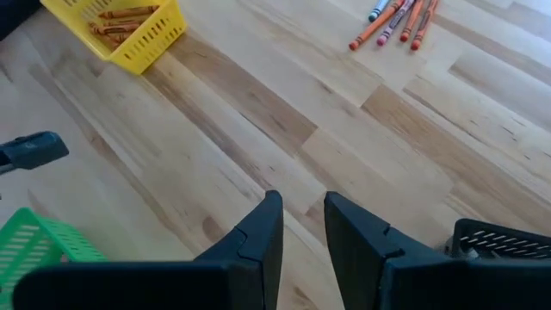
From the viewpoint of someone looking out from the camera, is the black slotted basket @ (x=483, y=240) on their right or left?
right
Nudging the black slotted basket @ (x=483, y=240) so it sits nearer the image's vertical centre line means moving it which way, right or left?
left
